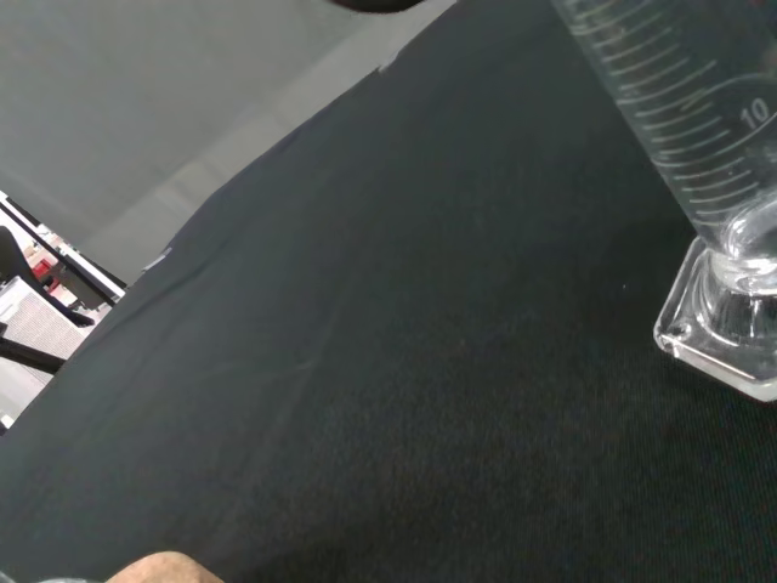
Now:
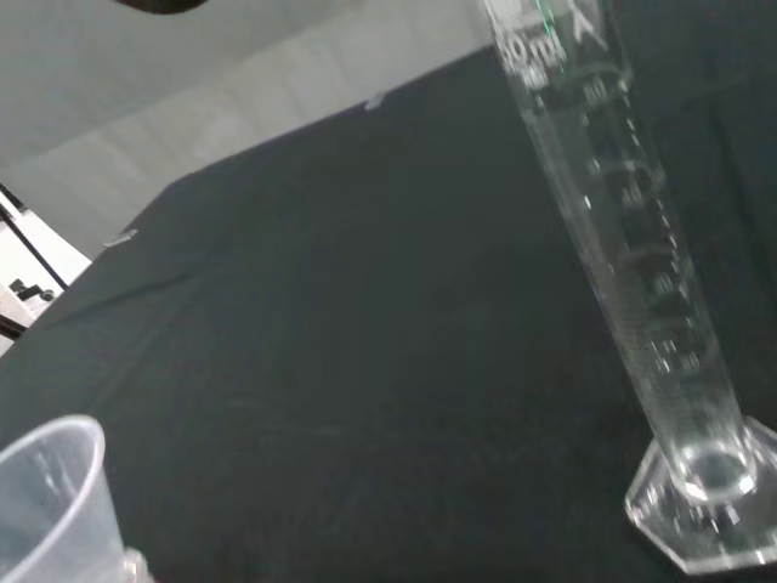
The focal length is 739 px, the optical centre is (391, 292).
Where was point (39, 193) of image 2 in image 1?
[119, 260]
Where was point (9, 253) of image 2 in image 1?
hidden
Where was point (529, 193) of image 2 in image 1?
[536, 67]
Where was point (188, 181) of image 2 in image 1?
[219, 193]
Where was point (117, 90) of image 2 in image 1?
[171, 144]
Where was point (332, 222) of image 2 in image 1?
[336, 174]
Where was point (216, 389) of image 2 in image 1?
[208, 360]
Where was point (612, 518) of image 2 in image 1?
[640, 359]
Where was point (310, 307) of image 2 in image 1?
[306, 255]
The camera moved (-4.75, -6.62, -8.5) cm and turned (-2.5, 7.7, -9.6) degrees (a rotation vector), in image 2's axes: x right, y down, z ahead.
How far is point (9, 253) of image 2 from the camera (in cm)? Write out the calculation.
Same point in image 1: hidden, so can't triangulate
Estimated depth ≈ 393.5 cm
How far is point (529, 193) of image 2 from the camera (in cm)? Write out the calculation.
Same point in image 1: (536, 67)
Lens distortion: small
Without the rotation = (536, 67) rotated by (2.5, -7.7, 9.6) degrees = (474, 55)
Parallax in y = 55 − 193 = -138 px
Pixels from centre = 55 − 292 = -237 px
Depth = (focal length × move down − pixels from centre × move ahead) / parallax = (739 × (-6.62) − (-237) × (-8.5)) / (-138) = (-4892.18 − 2014.5) / (-138) = -6906.68 / (-138) = 50.0 cm
